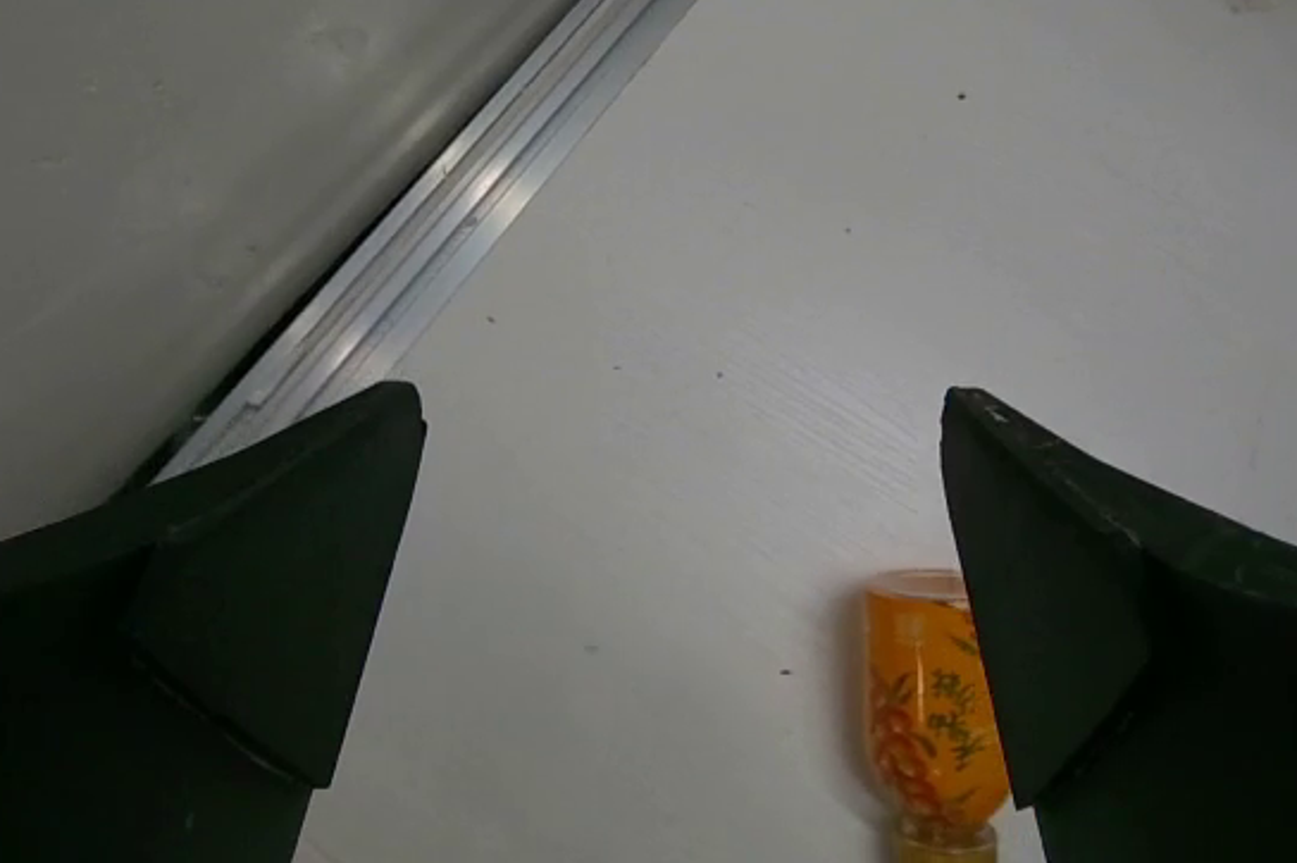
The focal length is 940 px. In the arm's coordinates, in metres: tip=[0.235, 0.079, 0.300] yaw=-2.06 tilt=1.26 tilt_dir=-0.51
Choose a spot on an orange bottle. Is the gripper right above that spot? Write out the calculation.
Orange bottle: at (931, 728)
Going straight down, the gripper lands at: (646, 576)
Error right in the image ~ 0.107 m
Error up in the image ~ -0.060 m
Image right, in the arm's axes = (cos(yaw), sin(yaw)) = (cos(-2.06), sin(-2.06)) = (-0.470, -0.883)
Image up, in the arm's axes = (-sin(yaw), cos(yaw)) = (0.883, -0.470)
Move = error right * image right + error up * image up = 0.107 * (-0.470, -0.883) + (-0.060) * (0.883, -0.470) = (-0.103, -0.066) m
New position = tip + move = (0.235, 0.079) + (-0.103, -0.066) = (0.132, 0.013) m
Distance to move = sqrt((-0.103)**2 + (-0.066)**2) = 0.122 m
Lined up (within 0.02 m)? 0.122 >= 0.02, so no
